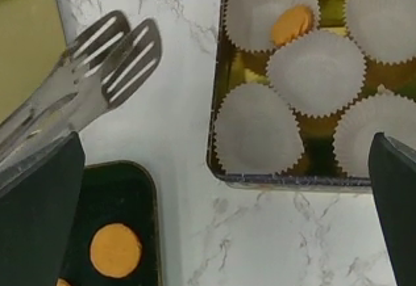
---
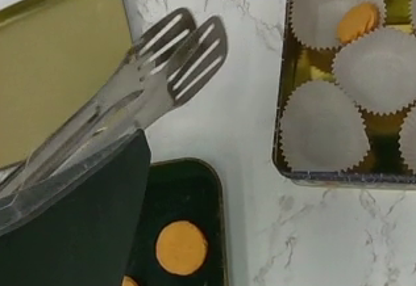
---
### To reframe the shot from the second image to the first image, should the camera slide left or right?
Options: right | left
right

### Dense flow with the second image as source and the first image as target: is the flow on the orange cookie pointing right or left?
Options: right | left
left

